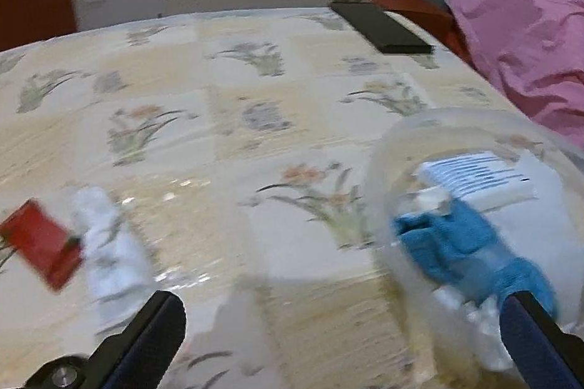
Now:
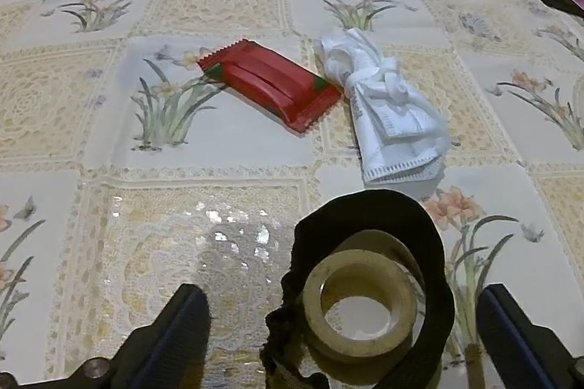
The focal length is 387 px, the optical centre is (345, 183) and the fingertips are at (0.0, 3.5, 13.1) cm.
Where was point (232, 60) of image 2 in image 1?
[17, 225]
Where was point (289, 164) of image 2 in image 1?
[45, 324]
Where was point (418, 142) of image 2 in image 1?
[125, 298]
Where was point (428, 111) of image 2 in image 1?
[134, 266]
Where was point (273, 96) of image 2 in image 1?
[40, 259]
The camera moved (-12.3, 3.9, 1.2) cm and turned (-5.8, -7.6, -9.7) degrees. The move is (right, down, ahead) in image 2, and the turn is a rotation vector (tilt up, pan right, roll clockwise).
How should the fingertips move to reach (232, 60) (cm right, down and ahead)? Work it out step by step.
Same point in image 1: (17, 225)
Lens distortion: too large to triangulate
Depth by eye ≈ 19.0 cm
Right of the camera ≈ -6.0 cm
Down from the camera ≈ -6.5 cm
Offset = (right, down, depth) - fingertips = (-6.0, -6.5, 19.0) - (0.0, 3.5, 13.1) = (-6.0, -10.0, 5.9) cm
Between the fingers? no
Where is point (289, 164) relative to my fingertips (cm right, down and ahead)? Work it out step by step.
Same point in image 1: (45, 324)
Lens distortion: too large to triangulate
Depth by eye ≈ 16.4 cm
Right of the camera = (x - centre x) * depth / focal length = (289 - 345) * 16.4 / 387 = -2.4 cm
Down from the camera = (y - centre y) * depth / focal length = (164 - 183) * 16.4 / 387 = -0.8 cm
Offset = (right, down, depth) - fingertips = (-2.4, -0.8, 16.4) - (0.0, 3.5, 13.1) = (-2.4, -4.3, 3.3) cm
Between the fingers? no
